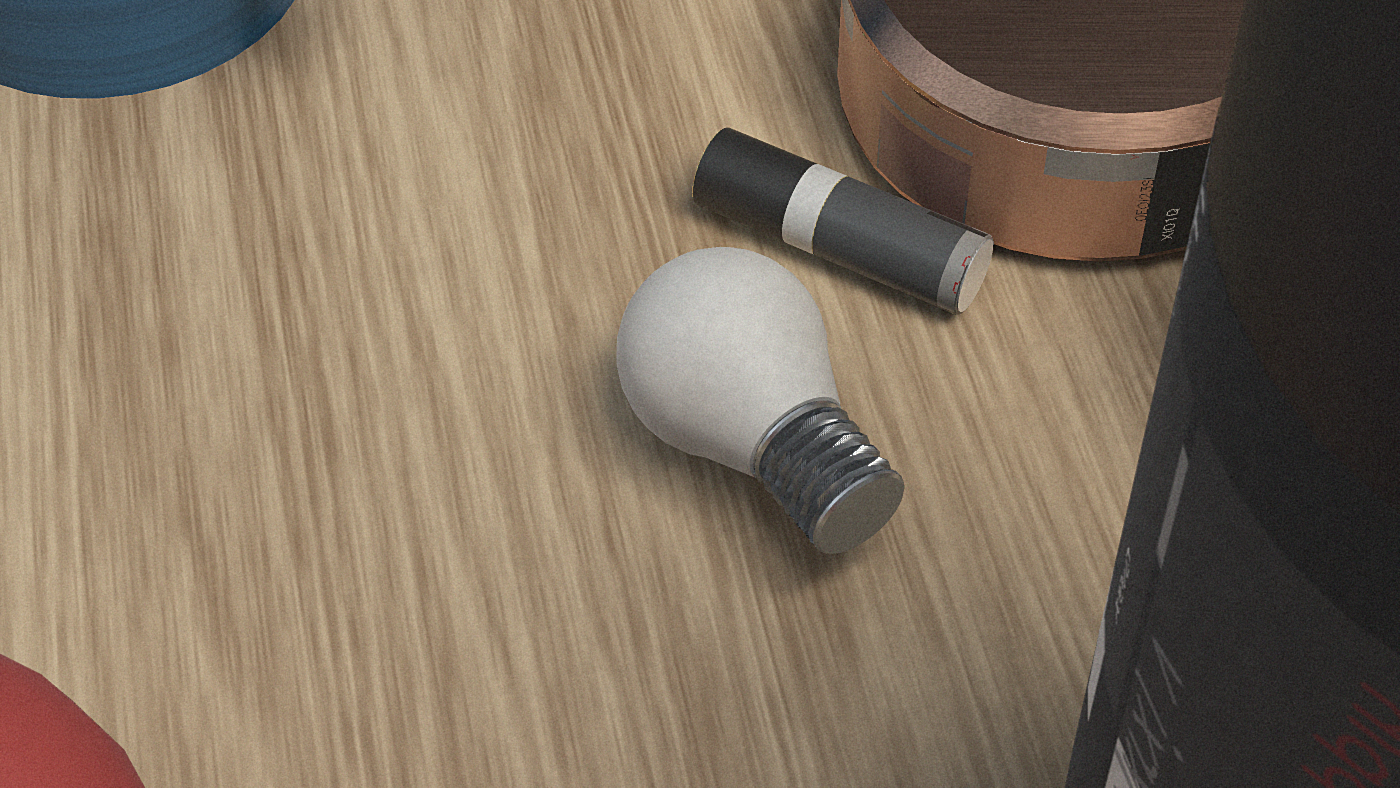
<question>I'd like the distance from the camera to the battery at <843, 220>. Report lengths in m. Digits only.</question>
<answer>0.399</answer>
<question>I'd like the distance from the camera to the bulb at <753, 389>. Report lengths in m. Digits only.</question>
<answer>0.361</answer>
<question>I'd like the distance from the camera to point <664, 333>. Report lengths in m. Digits only.</question>
<answer>0.364</answer>
<question>I'd like the distance from the camera to point <1058, 134>. Report lengths in m. Digits only.</question>
<answer>0.384</answer>
<question>I'd like the distance from the camera to point <1159, 376>. Report lengths in m. Digits only.</question>
<answer>0.235</answer>
